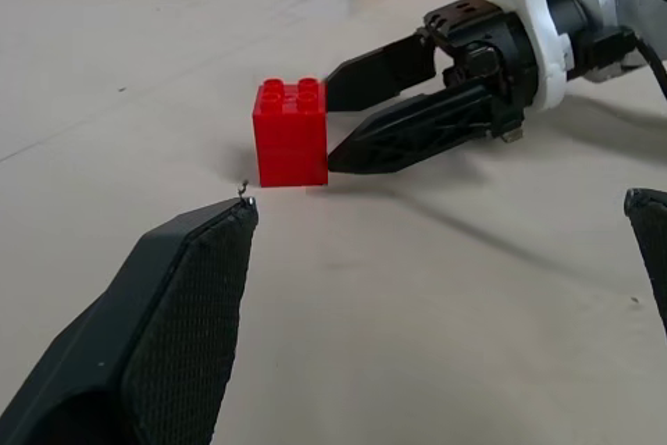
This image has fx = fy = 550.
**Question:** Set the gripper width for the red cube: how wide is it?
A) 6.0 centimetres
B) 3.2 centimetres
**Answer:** B) 3.2 centimetres

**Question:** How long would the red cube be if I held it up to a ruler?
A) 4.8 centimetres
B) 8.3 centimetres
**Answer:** A) 4.8 centimetres

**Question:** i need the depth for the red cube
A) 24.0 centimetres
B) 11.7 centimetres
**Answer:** A) 24.0 centimetres

